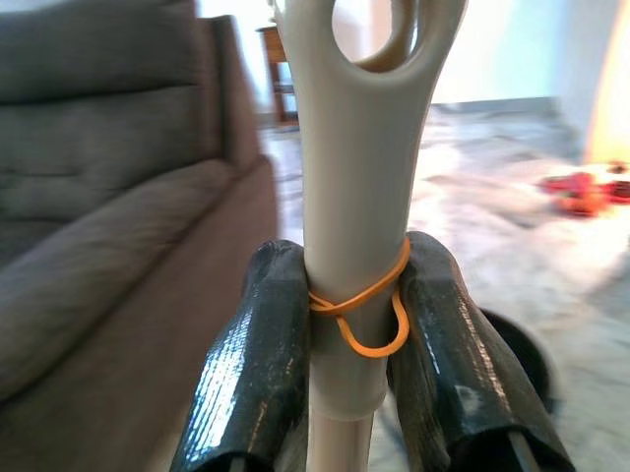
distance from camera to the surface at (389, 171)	66 millimeters
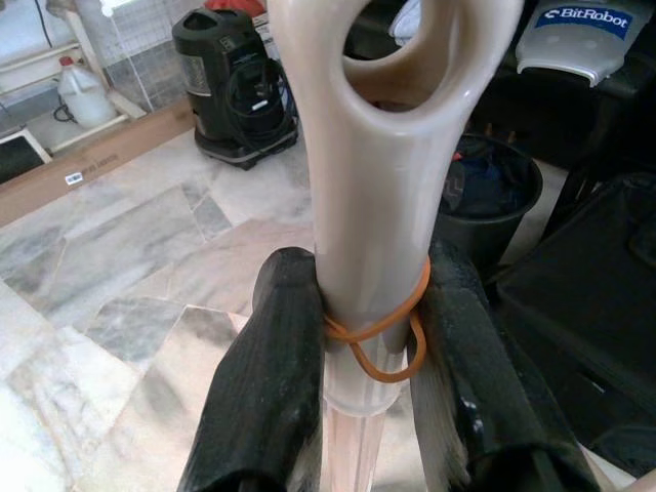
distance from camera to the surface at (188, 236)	1171 millimeters
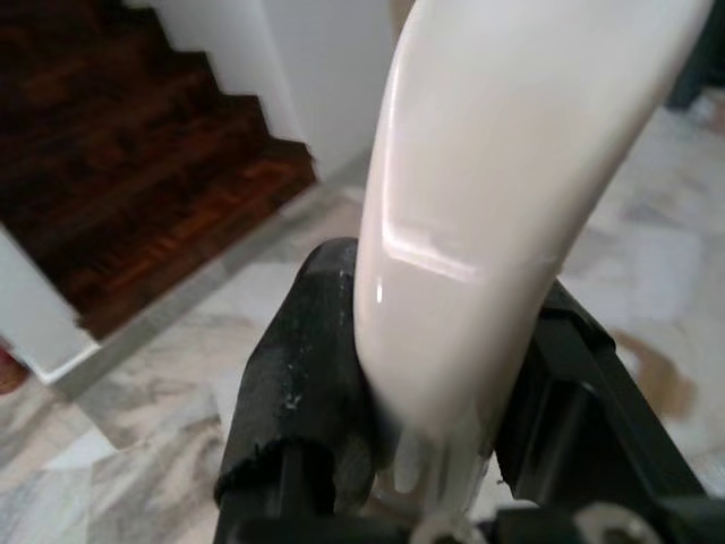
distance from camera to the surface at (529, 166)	79 millimeters
